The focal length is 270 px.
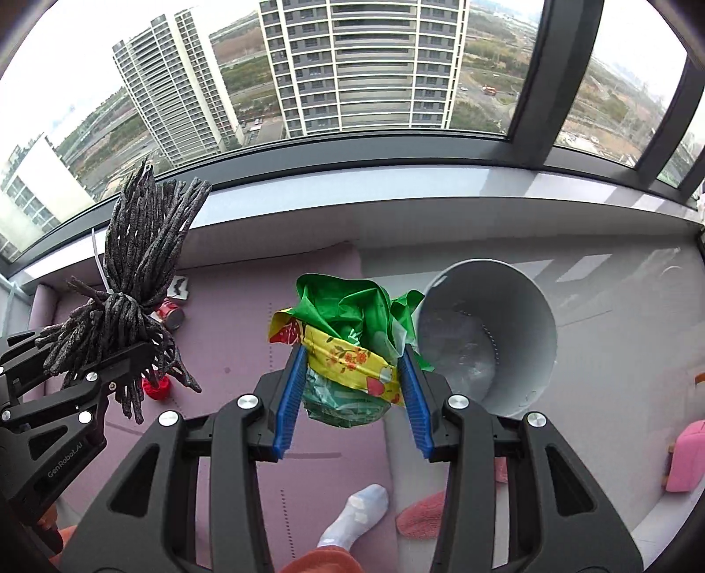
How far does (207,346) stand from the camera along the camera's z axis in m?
0.580

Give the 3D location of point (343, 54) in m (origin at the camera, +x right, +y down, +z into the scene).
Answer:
(-0.017, -0.499, 0.431)

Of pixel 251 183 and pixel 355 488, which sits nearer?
pixel 355 488

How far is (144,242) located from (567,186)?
0.875 meters

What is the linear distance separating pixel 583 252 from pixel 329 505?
3.292 feet

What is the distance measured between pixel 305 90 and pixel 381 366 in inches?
25.17

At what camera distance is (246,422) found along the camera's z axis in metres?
0.069

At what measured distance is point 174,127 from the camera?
510 millimetres

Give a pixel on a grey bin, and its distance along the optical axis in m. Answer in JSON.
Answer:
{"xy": [524, 309], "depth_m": 0.377}

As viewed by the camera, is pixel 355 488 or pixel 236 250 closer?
pixel 355 488

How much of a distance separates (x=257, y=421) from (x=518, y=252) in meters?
0.769

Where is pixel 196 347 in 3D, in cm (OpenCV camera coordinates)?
(-38.2, 15.4, 57.9)

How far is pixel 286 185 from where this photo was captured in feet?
1.813

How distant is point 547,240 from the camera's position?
0.663m

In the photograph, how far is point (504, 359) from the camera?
0.436m

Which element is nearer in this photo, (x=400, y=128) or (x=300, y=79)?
(x=300, y=79)

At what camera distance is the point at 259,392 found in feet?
0.277

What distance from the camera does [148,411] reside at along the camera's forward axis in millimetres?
504
